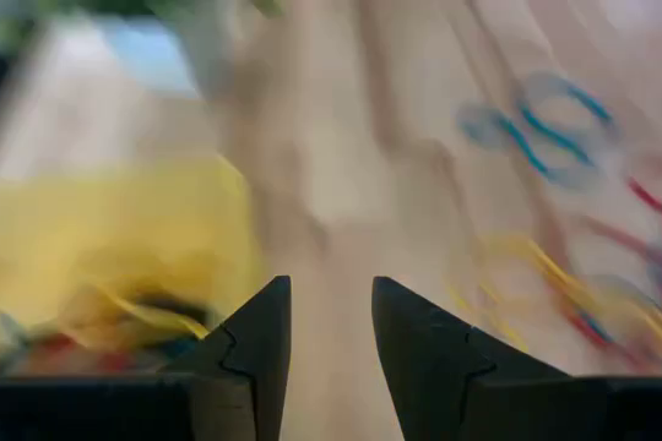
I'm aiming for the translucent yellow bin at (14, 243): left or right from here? Should be left.
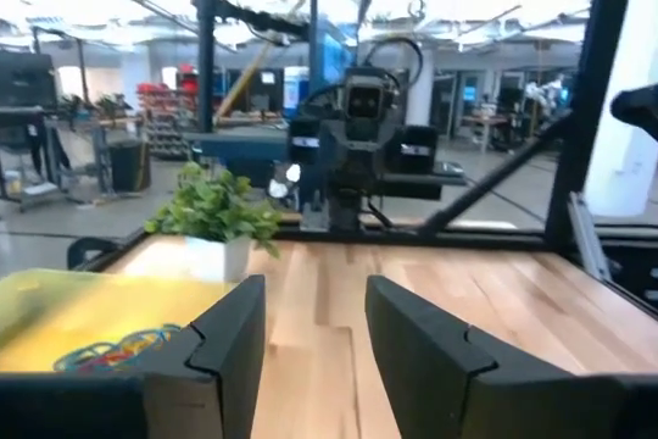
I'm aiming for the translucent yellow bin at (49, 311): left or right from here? Should be left.
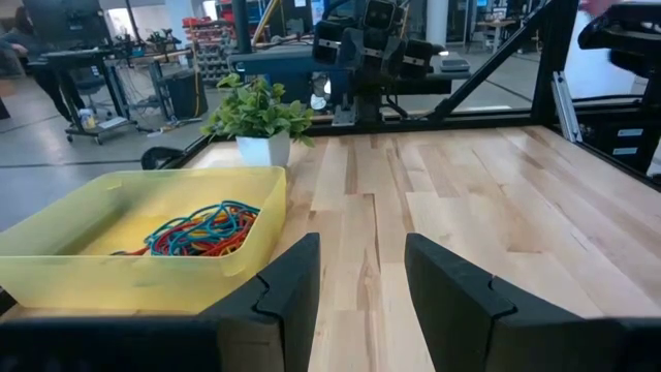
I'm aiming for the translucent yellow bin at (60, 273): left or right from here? Should be left.
